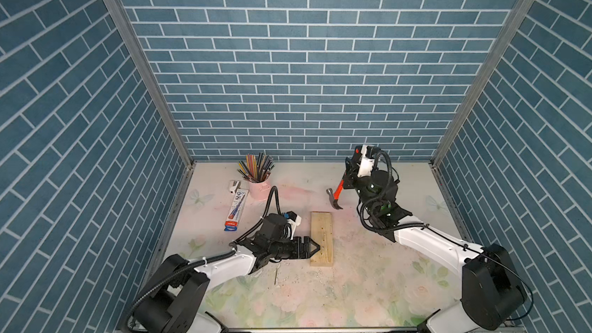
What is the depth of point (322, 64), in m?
0.91
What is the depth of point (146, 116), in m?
0.94
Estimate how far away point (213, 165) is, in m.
1.23
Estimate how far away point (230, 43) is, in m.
0.86
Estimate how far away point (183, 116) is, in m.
1.07
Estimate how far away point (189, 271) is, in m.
0.48
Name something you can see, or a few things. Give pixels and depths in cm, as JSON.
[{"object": "bundle of coloured pencils", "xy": [253, 168], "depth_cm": 104.4}, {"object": "white blue pencil box", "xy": [232, 220], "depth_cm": 101.2}]
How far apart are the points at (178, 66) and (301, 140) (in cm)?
55.1
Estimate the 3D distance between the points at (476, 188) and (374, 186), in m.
0.61
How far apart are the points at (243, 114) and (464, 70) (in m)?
0.85
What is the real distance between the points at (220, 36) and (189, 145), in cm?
52.5
